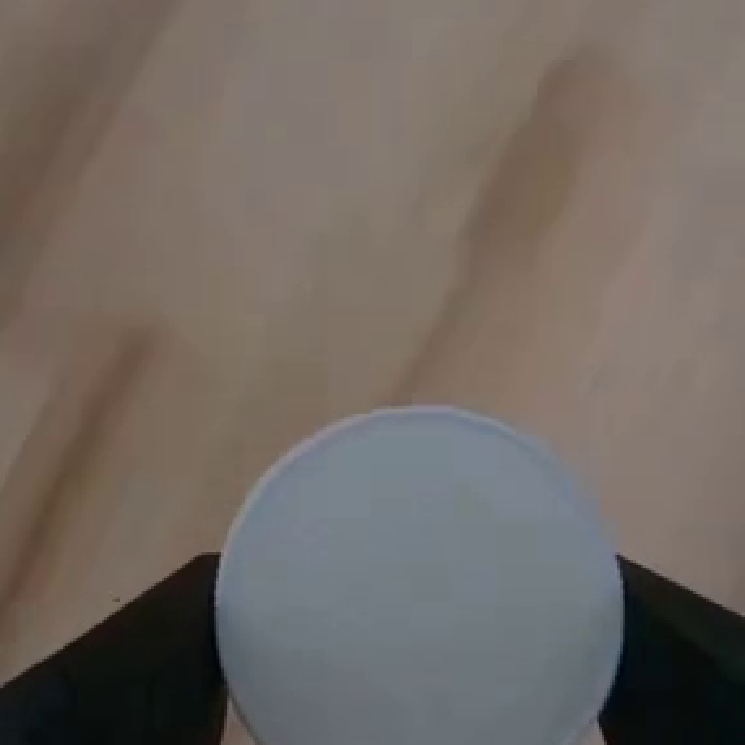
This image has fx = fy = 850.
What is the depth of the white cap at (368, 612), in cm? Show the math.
Physical span ≈ 4.3 cm
Edges: (214, 612), (623, 612)
Span in the image = 623 − 214 = 409 px
Distance from the camera = focal length × physical span / span in the image = 850 × 4.3 / 409 = 8.9 cm
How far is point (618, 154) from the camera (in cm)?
25.8
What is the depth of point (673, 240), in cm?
26.0
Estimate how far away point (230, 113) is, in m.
0.252
